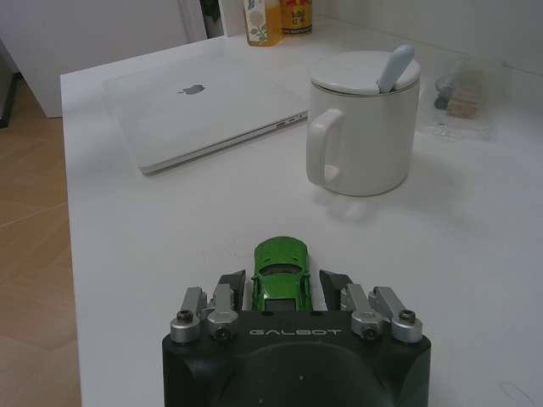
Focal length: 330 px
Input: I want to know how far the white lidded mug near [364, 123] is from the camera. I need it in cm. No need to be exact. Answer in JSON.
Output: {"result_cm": 23}
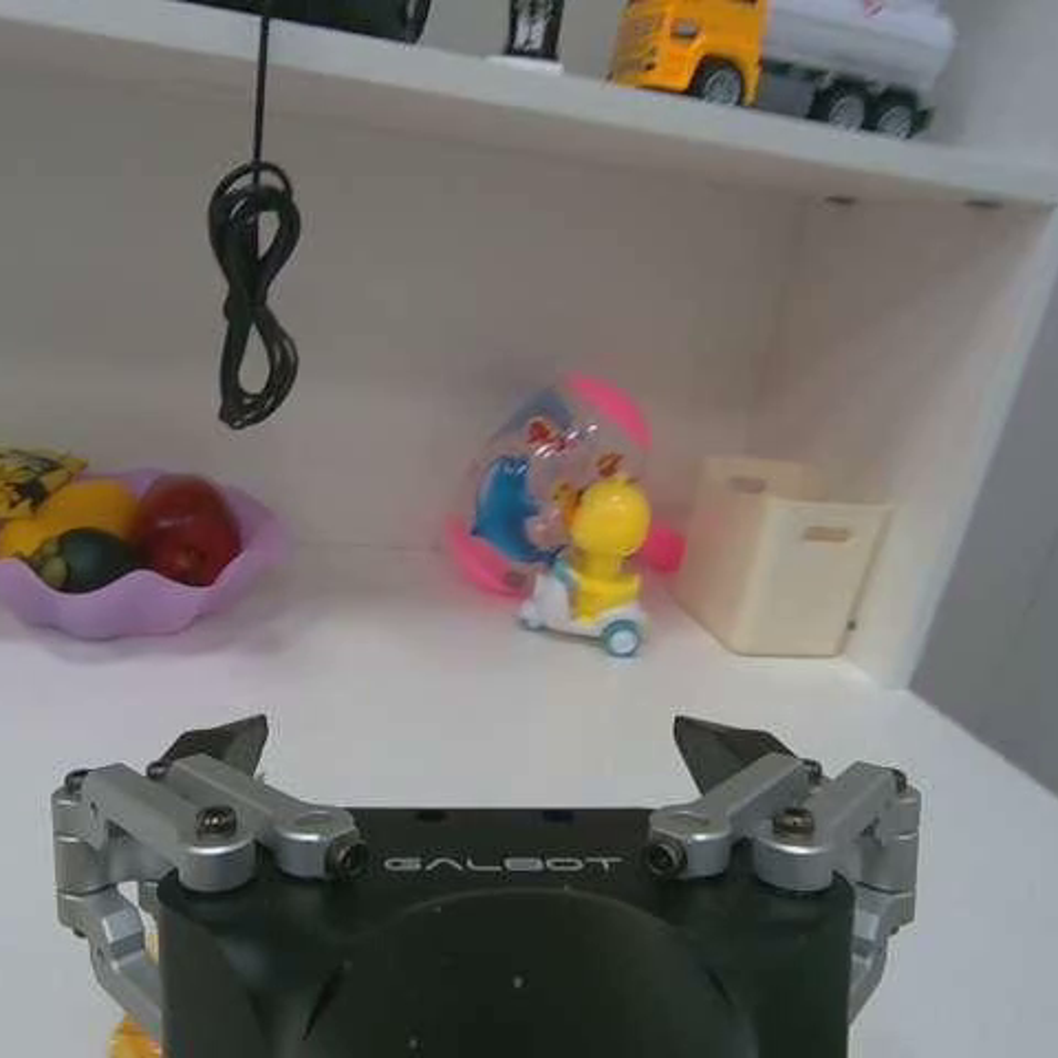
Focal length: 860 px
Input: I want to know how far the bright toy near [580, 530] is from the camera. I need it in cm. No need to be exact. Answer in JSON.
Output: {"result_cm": 58}
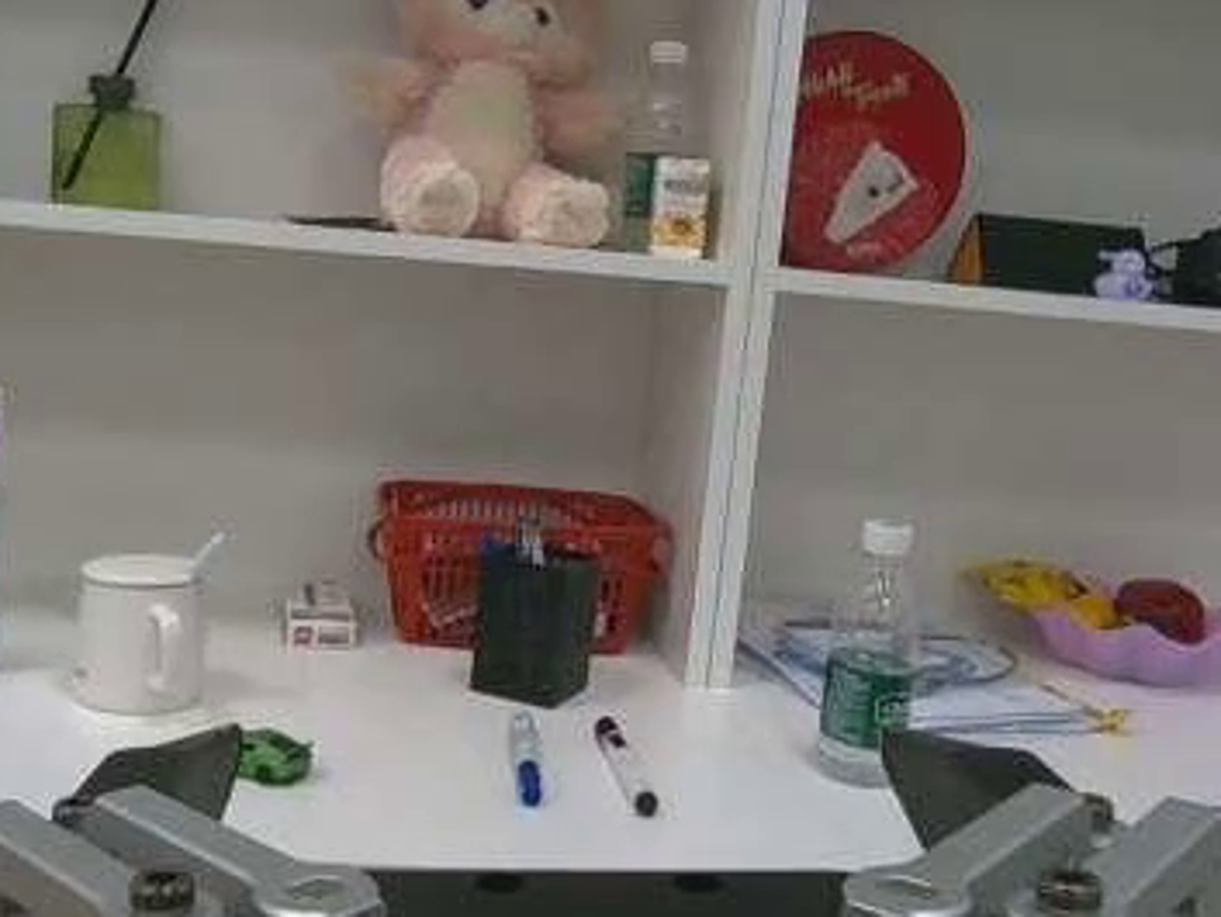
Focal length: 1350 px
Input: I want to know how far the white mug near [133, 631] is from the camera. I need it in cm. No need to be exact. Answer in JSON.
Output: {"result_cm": 89}
